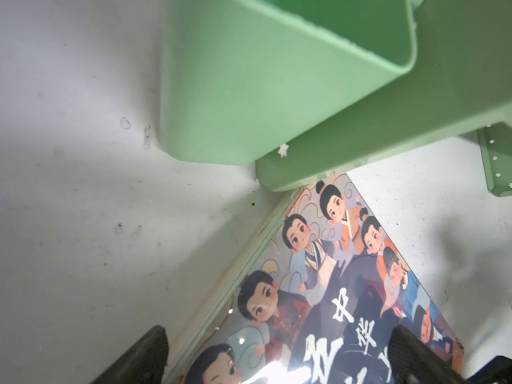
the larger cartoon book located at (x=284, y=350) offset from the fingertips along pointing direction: 15 millimetres
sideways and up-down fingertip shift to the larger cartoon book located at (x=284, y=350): Right by 5 millimetres, down by 30 millimetres
